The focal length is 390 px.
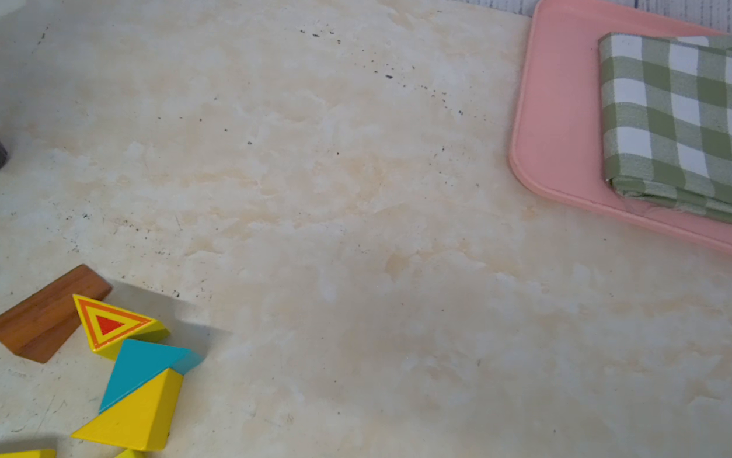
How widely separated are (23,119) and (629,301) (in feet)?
1.559

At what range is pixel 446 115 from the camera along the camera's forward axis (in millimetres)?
347

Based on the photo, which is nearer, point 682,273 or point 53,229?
point 53,229

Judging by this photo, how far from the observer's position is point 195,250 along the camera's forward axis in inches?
10.48

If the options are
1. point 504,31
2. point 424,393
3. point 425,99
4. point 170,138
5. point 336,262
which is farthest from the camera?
point 504,31

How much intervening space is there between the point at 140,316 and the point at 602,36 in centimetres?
44.1

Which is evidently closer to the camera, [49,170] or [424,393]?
[424,393]

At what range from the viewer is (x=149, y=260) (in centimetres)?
25.9

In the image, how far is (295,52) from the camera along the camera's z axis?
361mm

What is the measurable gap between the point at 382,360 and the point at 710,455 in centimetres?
20.8

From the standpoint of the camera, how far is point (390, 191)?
0.307 metres

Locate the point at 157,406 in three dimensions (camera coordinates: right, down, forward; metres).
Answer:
(-0.115, 0.092, 0.198)

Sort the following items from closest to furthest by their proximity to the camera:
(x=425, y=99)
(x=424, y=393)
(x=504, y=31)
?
(x=424, y=393) → (x=425, y=99) → (x=504, y=31)

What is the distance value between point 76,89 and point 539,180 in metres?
0.380

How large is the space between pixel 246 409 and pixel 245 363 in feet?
0.086

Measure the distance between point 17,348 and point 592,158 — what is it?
16.38 inches

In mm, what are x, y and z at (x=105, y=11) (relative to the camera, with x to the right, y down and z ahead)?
(-240, -184, 358)

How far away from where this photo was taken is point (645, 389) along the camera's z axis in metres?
0.264

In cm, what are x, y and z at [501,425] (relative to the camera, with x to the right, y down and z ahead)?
(8.2, 11.4, 24.1)

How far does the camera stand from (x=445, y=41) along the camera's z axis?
0.387m

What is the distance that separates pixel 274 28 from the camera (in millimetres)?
371

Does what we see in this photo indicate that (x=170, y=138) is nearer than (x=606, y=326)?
No

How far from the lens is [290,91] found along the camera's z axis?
0.341 m
